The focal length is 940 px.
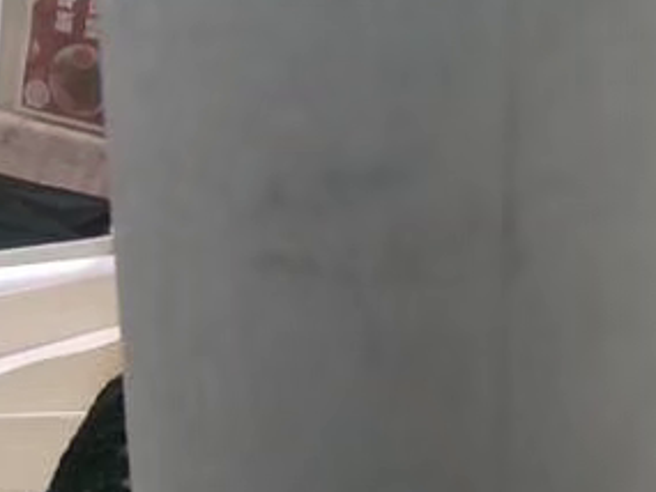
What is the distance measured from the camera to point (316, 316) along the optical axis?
56 millimetres

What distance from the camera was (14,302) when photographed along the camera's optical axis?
496 millimetres

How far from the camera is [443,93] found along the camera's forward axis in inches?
2.15

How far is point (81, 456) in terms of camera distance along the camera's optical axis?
0.08 meters

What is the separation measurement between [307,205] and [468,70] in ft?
0.04

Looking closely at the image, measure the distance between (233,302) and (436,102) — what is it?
17mm

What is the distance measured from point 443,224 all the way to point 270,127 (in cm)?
1.2

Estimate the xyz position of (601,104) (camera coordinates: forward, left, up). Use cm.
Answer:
(5.6, -1.6, 0.8)

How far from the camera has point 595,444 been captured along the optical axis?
0.06 meters

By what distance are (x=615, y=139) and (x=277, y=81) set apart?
0.067ft

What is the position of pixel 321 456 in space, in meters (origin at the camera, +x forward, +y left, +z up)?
(0.056, 0.000, -0.013)

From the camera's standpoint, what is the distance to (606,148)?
5.7cm

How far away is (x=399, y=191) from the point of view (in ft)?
0.18

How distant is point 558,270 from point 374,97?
15mm

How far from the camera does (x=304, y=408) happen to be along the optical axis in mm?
57

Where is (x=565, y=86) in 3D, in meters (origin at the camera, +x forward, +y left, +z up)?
(0.056, -0.014, 0.009)

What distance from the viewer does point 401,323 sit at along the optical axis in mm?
56
